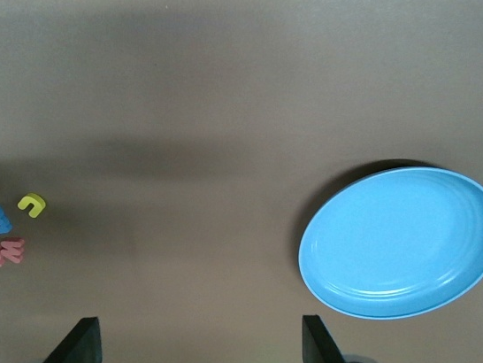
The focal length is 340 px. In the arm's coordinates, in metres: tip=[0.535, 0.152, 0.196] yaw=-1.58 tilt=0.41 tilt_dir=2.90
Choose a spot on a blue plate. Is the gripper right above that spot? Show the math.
Blue plate: at (409, 236)
Where the gripper would land: (231, 156)
Offset right in the image: about 0.190 m
Offset up in the image: about -0.085 m
Image right, in the arm's axes = (cos(yaw), sin(yaw)) = (cos(-1.58), sin(-1.58)) = (-0.009, -1.000)
Image up, in the arm's axes = (-sin(yaw), cos(yaw)) = (1.000, -0.009)
Move = offset right * image right + offset up * image up = 0.190 * (-0.009, -1.000) + (-0.085) * (1.000, -0.009) = (-0.087, -0.189) m
Goal = tip + move = (0.535, 0.152) + (-0.087, -0.189) = (0.448, -0.037) m
Distance to move = sqrt((-0.087)^2 + (-0.189)^2) = 0.208 m
Lined up (within 0.02 m)? 0.208 >= 0.02, so no
